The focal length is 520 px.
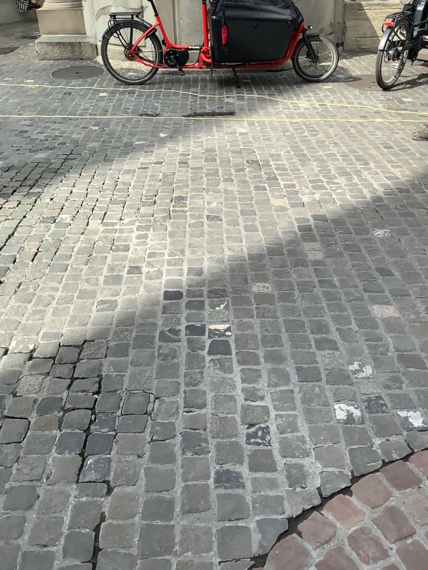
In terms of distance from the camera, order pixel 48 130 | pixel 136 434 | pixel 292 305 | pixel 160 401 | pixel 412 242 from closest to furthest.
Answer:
pixel 136 434
pixel 160 401
pixel 292 305
pixel 412 242
pixel 48 130

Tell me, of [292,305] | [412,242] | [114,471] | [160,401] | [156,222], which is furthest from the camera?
[156,222]

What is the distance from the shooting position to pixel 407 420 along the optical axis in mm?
1854

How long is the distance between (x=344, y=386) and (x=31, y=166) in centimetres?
312

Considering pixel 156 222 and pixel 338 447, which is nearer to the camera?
pixel 338 447

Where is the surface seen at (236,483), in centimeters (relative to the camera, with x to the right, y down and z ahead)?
(7, 63, 165)

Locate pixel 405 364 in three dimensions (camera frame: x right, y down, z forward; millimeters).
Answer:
(772, 321, 2099)

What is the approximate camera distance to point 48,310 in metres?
2.45

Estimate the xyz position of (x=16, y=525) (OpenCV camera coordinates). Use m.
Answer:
(-0.58, 0.71, 1.54)

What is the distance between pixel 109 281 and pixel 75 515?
51.6 inches

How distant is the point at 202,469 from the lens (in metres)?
1.69

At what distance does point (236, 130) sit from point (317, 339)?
301cm

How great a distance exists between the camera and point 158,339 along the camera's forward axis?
2.26 m

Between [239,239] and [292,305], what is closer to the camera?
[292,305]

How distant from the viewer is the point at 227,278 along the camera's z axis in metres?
2.64

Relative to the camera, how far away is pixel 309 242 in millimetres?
2945

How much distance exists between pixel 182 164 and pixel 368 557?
3143 millimetres

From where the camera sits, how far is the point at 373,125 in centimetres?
476

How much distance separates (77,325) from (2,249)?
3.04 ft

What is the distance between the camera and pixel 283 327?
231 cm

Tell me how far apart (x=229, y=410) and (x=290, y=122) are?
3662 millimetres

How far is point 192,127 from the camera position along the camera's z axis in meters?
4.87

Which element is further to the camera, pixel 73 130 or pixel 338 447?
pixel 73 130
